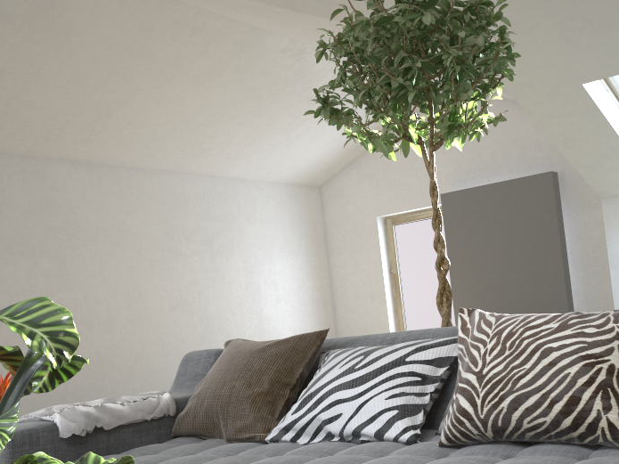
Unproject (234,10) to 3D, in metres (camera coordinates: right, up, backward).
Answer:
(-0.63, 1.91, -7.16)

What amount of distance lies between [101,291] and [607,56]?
5814 millimetres

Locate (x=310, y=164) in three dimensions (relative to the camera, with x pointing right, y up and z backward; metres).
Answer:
(0.02, 0.95, -11.38)

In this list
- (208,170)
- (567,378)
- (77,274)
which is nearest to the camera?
(567,378)

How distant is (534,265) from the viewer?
9.61 metres

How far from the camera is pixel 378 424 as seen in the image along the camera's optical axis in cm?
206

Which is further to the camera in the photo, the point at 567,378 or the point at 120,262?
the point at 120,262

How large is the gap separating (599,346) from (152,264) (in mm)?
8321

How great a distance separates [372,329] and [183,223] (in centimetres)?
326

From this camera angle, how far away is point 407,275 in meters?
11.4

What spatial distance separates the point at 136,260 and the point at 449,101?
23.7 ft

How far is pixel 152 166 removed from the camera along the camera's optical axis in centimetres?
978

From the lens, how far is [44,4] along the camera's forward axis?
681 cm

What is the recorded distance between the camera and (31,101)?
786 cm

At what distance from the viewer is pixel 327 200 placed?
1216cm

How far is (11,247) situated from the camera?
8331 mm

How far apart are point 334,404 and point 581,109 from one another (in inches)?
218

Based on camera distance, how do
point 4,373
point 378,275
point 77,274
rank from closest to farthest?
point 4,373
point 77,274
point 378,275

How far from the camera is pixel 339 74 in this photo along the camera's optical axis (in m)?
2.90

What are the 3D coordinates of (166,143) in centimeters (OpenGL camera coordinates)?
(-162, 99, -944)

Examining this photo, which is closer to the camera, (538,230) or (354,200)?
(538,230)

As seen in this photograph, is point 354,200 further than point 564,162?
Yes

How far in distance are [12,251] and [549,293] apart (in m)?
6.02
